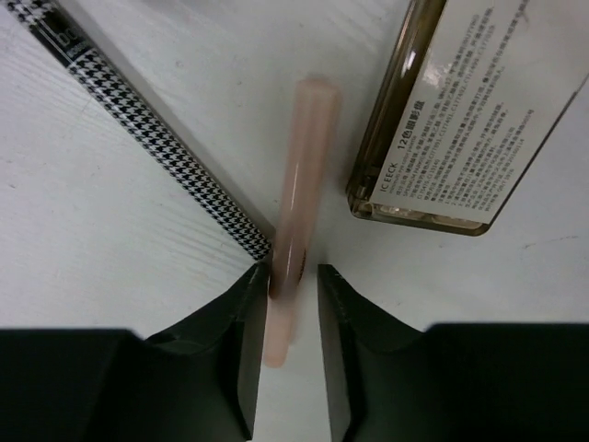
[INFO] est. distance the thin pink pencil located at (308, 166) to the gold-edged compact located at (460, 110): 47 mm
[INFO] est. distance the spot at (25, 22) to the houndstooth pencil located at (138, 120): 34 mm
[INFO] est. distance the spot at (261, 374) to the spot at (259, 296): 96 mm
[INFO] est. distance the spot at (242, 268) to the spot at (369, 319): 73 mm
[INFO] est. distance the spot at (498, 160) to the spot at (564, 250): 68 mm
[INFO] farther from camera (the spot at (369, 319) vs the houndstooth pencil located at (138, 120)): the houndstooth pencil located at (138, 120)
[INFO] the gold-edged compact located at (460, 110) camera distance: 103 mm
